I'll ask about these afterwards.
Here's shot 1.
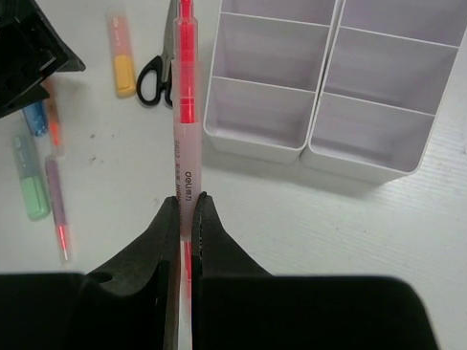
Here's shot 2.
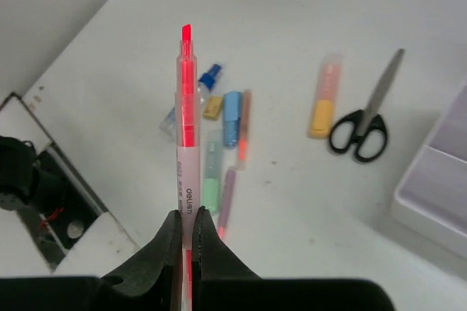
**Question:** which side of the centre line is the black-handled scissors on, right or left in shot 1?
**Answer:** left

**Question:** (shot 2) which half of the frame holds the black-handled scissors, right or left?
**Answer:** right

